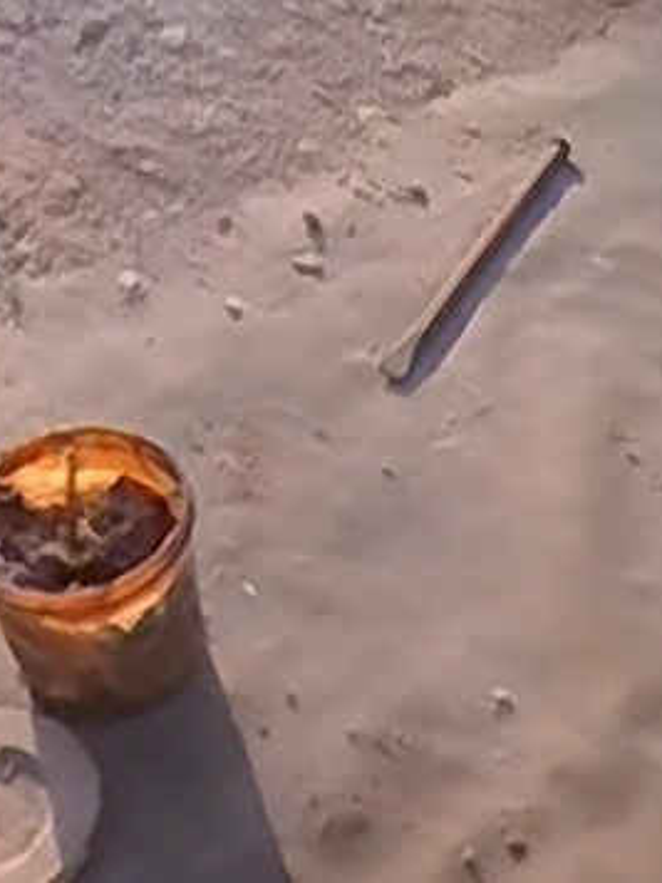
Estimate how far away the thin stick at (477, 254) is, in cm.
117.4
